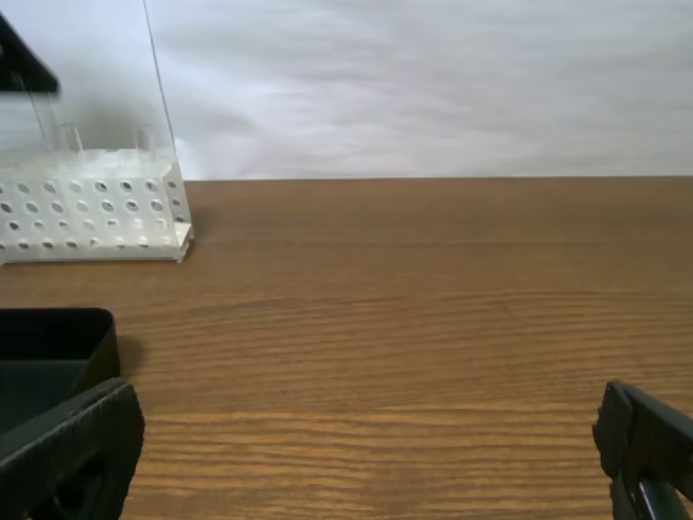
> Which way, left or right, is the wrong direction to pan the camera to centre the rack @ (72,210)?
right
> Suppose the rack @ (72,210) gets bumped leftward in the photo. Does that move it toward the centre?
no
